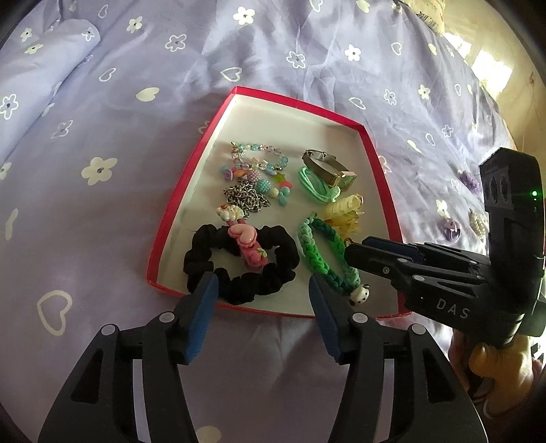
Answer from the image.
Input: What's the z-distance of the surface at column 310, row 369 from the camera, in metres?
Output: Its depth is about 0.13 m.
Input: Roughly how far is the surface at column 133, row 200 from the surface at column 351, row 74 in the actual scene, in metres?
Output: That's roughly 0.47 m.
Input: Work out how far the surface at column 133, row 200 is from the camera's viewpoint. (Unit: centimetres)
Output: 16 cm.
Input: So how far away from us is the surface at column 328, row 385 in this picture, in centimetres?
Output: It's about 12 cm away.
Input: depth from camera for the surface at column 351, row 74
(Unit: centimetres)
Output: Its depth is about 35 cm.
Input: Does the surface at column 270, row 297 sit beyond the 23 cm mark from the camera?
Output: no
